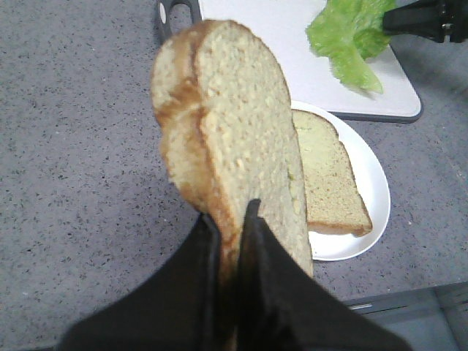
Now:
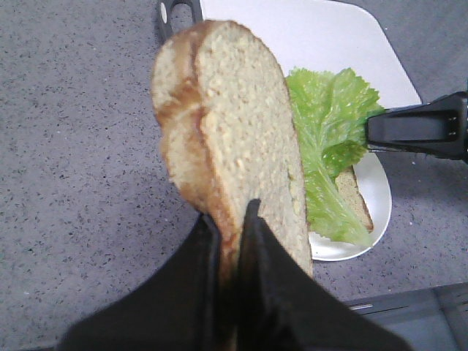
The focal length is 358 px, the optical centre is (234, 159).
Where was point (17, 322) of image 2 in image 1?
[16, 323]
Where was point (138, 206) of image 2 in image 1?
[137, 206]
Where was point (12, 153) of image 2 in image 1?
[11, 153]
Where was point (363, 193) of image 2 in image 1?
[362, 193]
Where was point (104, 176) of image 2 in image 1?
[103, 176]
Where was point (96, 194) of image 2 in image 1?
[95, 194]
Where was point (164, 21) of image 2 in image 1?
[163, 21]
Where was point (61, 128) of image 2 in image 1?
[59, 128]
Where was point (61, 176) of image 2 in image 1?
[60, 177]
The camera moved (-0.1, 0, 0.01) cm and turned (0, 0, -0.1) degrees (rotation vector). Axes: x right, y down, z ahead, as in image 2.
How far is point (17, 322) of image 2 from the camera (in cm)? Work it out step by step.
In image 1: (16, 323)
Lens distortion: small
With the camera's turn undone = (16, 323) rotated by (0, 0, 0.1) degrees = (16, 323)
Shift in x = 16 - 17 = -1 px, too small to triangulate
Estimated depth ≈ 24.0 cm
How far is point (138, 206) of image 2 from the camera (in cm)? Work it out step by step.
In image 1: (137, 206)
Lens distortion: small
With the camera's turn undone = (137, 206) rotated by (0, 0, 0.1) degrees = (137, 206)
Shift in x = 137 - 138 = -1 px, too small to triangulate
Estimated depth ≈ 30.8 cm
